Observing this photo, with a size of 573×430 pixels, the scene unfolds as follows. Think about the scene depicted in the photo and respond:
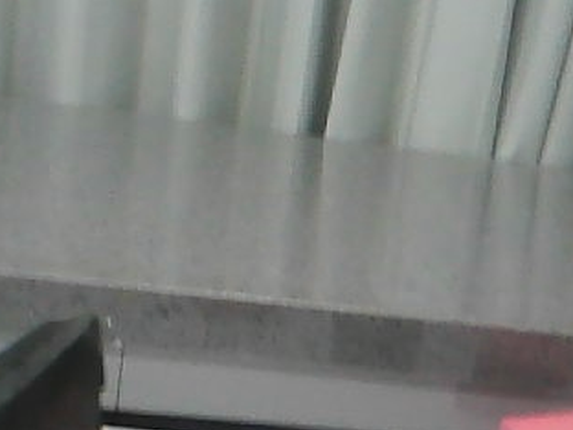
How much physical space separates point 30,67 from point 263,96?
303 millimetres

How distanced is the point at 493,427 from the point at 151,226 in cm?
28.2

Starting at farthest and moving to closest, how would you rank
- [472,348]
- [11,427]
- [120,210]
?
[120,210] > [472,348] > [11,427]

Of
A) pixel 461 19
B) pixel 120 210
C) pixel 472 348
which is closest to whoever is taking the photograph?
pixel 472 348

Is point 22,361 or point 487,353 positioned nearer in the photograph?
point 22,361

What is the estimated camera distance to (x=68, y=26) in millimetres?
1151

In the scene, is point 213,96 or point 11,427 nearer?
point 11,427

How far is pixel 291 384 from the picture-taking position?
22.36 inches

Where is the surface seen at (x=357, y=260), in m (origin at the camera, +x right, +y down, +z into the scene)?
(0.051, 0.032, 0.646)

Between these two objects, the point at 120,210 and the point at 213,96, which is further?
the point at 213,96

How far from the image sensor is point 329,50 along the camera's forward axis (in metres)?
1.16

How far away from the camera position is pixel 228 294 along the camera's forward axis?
550mm

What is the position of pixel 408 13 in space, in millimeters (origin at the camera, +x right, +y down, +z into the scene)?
(159, -263, 1158)

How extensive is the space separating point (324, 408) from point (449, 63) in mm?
675

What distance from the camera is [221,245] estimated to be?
2.123ft

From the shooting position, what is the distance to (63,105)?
1.17m

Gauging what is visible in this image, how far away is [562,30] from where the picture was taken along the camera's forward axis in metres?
1.12

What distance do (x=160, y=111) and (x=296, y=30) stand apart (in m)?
0.21

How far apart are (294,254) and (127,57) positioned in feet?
2.07

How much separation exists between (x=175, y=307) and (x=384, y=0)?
2.281 ft

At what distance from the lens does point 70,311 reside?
557 millimetres

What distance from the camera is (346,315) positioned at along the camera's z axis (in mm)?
546

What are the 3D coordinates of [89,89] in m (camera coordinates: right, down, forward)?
(-0.250, -0.161, 1.175)
